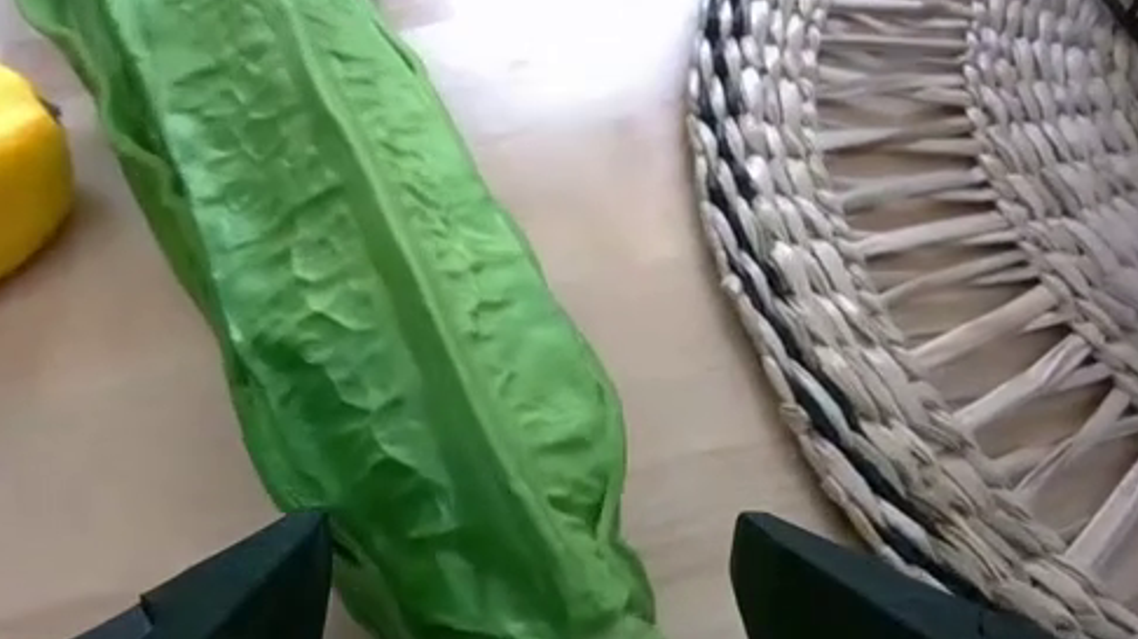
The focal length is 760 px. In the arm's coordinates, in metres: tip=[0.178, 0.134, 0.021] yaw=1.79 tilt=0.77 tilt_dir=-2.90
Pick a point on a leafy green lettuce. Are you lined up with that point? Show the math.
Leafy green lettuce: pixel (403, 434)
Spot straight below the gripper: (548, 548)
Error right in the picture ≈ -0.020 m
Error up in the picture ≈ 0.015 m
Picture right, in the arm's axes = (cos(yaw), sin(yaw)) = (cos(1.79), sin(1.79)) = (-0.217, 0.976)
Picture up, in the arm's axes = (-sin(yaw), cos(yaw)) = (-0.976, -0.217)
Move = error right × picture right + error up × picture up = -0.020 × (-0.217, 0.976) + 0.015 × (-0.976, -0.217) = (-0.010, -0.023) m
New position = tip + move = (0.178, 0.134) + (-0.010, -0.023) = (0.168, 0.111) m
Length of the move = √((-0.010)² + (-0.023)²) = 0.025 m
Lined up (within 0.02 m)? 0.025 ≥ 0.02, so no
